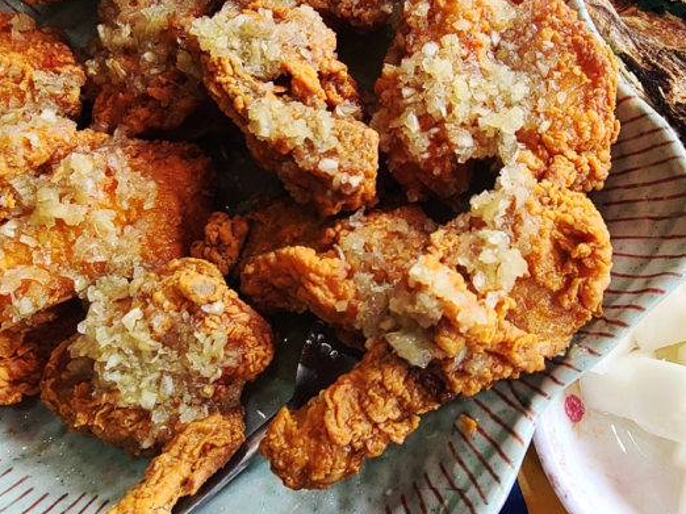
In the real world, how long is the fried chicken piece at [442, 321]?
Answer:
92 millimeters
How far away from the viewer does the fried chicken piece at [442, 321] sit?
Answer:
185 millimeters
